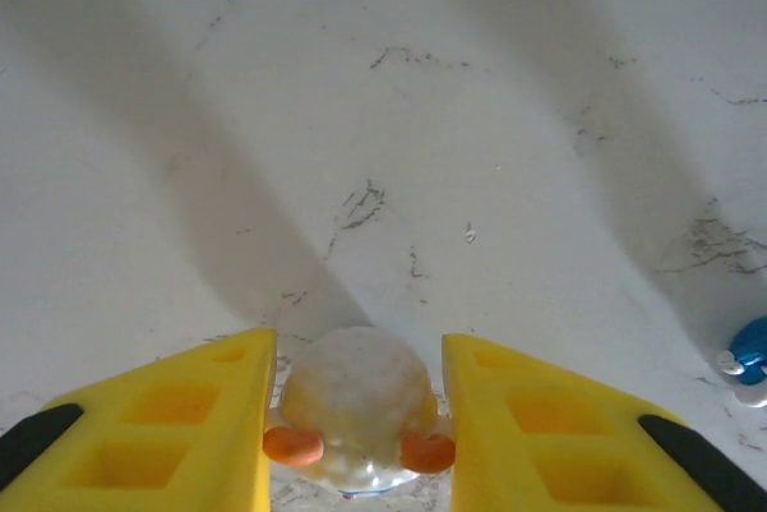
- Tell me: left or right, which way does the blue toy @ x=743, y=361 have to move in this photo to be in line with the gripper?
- Left
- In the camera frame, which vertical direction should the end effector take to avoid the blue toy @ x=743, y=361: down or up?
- Up
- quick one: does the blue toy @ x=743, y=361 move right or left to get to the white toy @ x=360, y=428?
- Left
